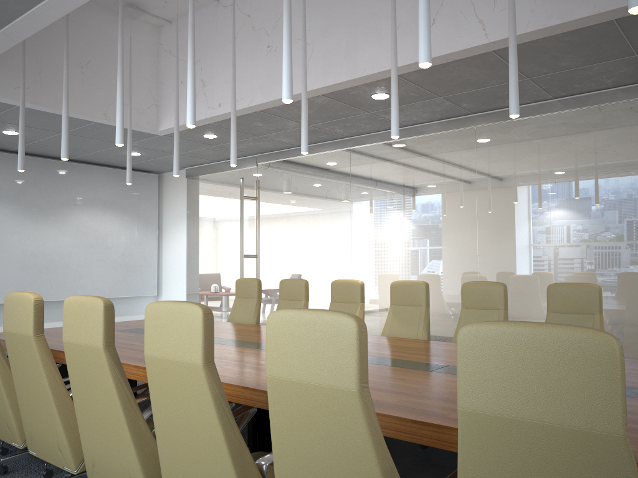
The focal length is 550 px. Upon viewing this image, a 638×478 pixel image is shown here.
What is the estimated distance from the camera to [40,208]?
31.2 ft

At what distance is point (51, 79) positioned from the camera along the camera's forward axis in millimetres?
6720

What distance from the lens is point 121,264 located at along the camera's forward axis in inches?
419

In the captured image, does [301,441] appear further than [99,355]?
No

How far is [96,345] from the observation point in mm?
2885

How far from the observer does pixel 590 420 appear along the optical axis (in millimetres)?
1380

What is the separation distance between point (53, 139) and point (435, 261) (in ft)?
19.6

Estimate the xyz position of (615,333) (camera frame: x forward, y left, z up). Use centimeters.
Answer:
(604, -324, -104)

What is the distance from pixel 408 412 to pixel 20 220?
8.70m

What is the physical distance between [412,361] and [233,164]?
3043 millimetres

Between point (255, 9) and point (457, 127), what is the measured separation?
2963 mm

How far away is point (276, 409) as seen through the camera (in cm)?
210

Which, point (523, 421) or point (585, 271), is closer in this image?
point (523, 421)

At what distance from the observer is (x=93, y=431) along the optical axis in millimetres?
3125

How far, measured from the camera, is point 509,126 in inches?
270

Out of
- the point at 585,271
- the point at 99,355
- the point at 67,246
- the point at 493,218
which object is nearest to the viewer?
the point at 99,355

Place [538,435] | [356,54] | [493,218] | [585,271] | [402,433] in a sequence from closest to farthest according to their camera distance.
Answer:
1. [538,435]
2. [402,433]
3. [356,54]
4. [585,271]
5. [493,218]

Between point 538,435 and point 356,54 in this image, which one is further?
point 356,54

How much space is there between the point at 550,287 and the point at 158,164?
25.8ft

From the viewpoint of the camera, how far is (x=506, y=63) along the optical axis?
5.34 meters

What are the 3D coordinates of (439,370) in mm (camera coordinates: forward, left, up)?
(3513, -767, -834)

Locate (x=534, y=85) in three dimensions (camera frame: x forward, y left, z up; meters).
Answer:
(5.99, -2.34, 1.67)

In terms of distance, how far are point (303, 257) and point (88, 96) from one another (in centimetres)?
391
